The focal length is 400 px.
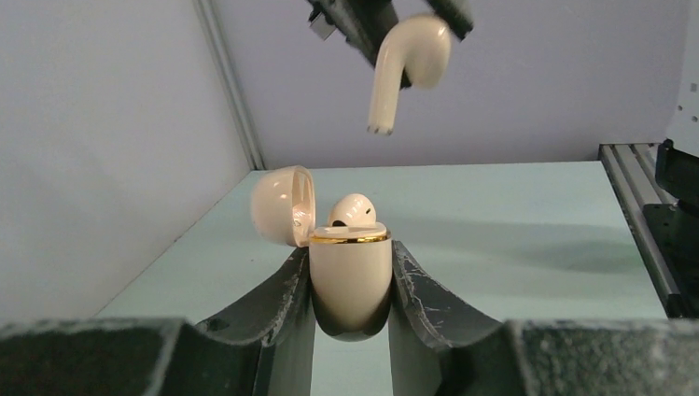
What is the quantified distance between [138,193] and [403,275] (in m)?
0.667

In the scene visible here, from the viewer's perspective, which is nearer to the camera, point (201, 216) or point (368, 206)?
point (368, 206)

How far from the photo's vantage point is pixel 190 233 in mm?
730

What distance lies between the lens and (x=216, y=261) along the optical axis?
0.637 m

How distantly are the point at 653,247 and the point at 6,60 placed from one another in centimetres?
82.0

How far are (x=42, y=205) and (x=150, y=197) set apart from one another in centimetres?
17.1

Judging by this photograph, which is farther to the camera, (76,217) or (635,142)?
(635,142)

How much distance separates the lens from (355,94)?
2.657ft

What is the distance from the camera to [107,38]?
2.032 feet

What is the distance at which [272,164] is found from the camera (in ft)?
3.174

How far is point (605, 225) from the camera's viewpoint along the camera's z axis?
531 mm

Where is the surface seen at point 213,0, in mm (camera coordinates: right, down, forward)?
(-270, -391, 798)

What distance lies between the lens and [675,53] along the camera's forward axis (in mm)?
610

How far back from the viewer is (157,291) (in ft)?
1.958

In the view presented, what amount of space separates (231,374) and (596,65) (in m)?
0.777

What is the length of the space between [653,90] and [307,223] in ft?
2.506

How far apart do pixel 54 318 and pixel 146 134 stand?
306 millimetres

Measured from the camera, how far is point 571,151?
2.412 ft

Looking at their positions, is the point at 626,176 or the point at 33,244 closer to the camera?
the point at 33,244

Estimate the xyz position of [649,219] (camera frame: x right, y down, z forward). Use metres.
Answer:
(0.390, 0.027, 0.507)

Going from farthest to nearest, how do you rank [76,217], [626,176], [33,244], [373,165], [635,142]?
1. [373,165]
2. [635,142]
3. [626,176]
4. [76,217]
5. [33,244]

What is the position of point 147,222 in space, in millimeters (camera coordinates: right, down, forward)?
(-340, 42, 684)

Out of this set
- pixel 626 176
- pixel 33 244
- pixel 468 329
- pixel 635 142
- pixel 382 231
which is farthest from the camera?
pixel 635 142
